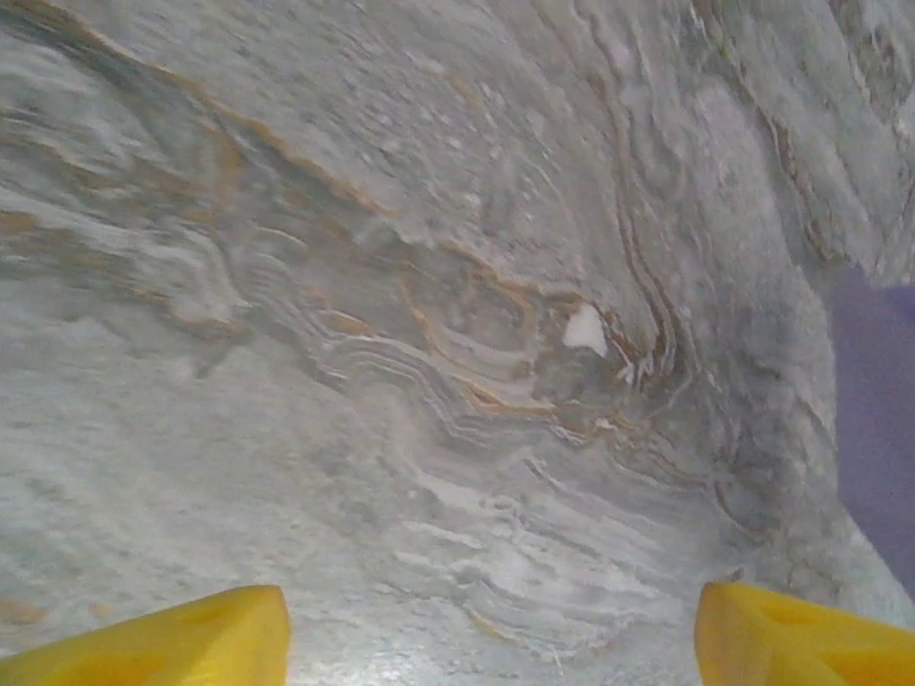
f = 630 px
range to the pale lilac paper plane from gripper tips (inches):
8.7
